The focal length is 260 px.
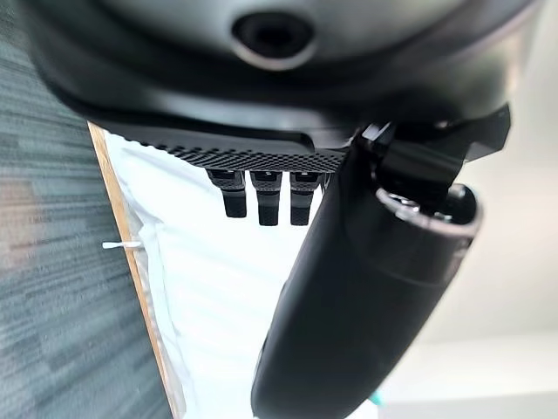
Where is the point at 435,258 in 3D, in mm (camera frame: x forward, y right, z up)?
(59, 32, -9)

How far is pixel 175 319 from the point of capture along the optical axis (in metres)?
0.51

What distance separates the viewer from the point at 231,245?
0.45 metres

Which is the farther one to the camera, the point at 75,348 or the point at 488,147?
the point at 75,348

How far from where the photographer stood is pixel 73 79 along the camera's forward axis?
4.7 cm

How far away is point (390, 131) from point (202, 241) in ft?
1.40

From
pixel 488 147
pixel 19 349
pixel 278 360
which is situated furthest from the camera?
pixel 19 349

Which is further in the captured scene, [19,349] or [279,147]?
[19,349]

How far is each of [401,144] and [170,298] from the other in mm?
530

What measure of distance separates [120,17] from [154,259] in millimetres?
526

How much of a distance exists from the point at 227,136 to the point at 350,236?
3.7cm

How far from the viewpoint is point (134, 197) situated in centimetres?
46.8

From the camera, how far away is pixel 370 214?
6.1 centimetres

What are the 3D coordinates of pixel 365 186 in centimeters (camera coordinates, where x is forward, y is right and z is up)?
(6.2, 1.7, 0.8)

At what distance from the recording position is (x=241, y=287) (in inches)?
18.22

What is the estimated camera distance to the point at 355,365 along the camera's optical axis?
7.7cm

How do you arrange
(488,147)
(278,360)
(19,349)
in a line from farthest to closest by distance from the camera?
(19,349), (278,360), (488,147)

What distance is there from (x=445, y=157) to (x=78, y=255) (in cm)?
90.7

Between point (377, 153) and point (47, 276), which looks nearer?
point (377, 153)

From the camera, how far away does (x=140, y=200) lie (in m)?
0.47

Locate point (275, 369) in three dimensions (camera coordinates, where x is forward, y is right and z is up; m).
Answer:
(0.089, -0.006, -0.050)

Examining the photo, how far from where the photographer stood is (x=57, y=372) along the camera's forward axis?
2.040 ft
